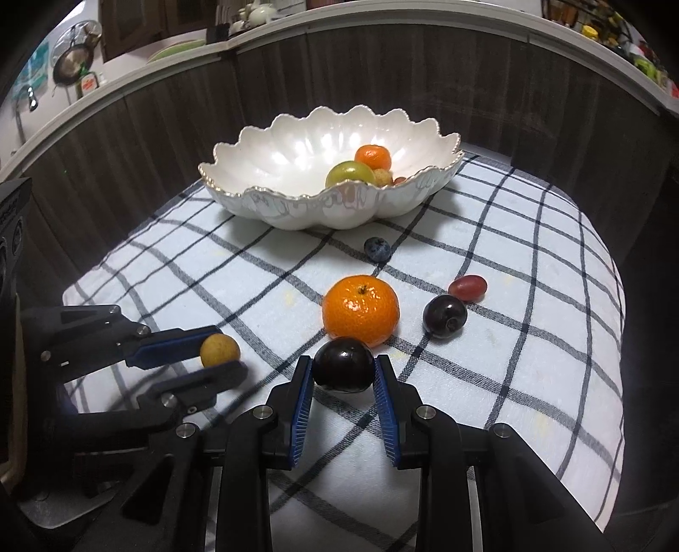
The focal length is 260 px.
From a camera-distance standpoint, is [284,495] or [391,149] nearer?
[284,495]

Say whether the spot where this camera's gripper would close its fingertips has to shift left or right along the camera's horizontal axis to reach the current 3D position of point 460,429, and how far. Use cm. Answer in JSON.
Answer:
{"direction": "right", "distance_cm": 3.7}

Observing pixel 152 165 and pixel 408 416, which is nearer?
pixel 408 416

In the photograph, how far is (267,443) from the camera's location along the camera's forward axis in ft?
0.221

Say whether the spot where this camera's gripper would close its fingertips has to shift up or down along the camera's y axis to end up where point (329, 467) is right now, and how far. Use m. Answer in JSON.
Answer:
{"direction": "down", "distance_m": 0.052}

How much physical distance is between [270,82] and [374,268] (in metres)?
0.875

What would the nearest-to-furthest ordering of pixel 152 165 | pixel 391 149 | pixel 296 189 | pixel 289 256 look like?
pixel 289 256
pixel 296 189
pixel 391 149
pixel 152 165

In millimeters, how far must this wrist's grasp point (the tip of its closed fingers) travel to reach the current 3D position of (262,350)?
62

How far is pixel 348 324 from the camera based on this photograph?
0.140 metres

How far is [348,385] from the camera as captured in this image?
0.108 meters

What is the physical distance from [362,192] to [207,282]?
5.84 inches

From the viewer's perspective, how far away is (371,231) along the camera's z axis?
0.764 feet

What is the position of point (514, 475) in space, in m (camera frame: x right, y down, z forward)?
(0.045, 0.048, 0.045)

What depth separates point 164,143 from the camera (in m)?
0.619

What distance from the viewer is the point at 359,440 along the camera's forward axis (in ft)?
0.396

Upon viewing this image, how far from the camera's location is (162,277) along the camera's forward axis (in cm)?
21.5

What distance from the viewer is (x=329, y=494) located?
0.102 meters

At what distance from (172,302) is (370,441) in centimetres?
19.1

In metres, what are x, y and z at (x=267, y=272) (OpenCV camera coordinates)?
(-0.062, -0.016, 0.208)

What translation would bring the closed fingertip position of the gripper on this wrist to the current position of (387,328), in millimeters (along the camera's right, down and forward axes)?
(23, -17, 14)

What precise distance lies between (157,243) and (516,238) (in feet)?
1.299

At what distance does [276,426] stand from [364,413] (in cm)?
6.9

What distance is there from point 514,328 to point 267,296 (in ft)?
0.592

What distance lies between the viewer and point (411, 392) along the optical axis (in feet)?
0.303

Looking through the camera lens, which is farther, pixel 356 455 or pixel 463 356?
pixel 463 356

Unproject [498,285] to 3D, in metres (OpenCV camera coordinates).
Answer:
(0.121, -0.005, 0.178)

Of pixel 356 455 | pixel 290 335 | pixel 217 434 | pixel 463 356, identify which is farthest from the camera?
pixel 290 335
